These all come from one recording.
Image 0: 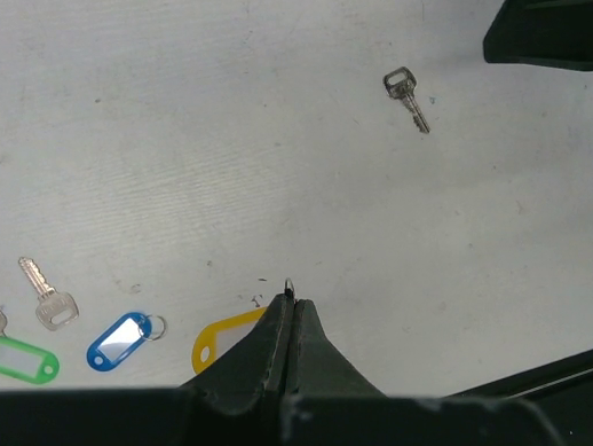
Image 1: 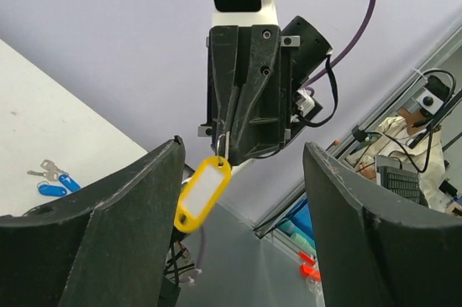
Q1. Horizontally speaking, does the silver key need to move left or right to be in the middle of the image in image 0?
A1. Left

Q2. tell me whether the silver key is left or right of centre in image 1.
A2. Left

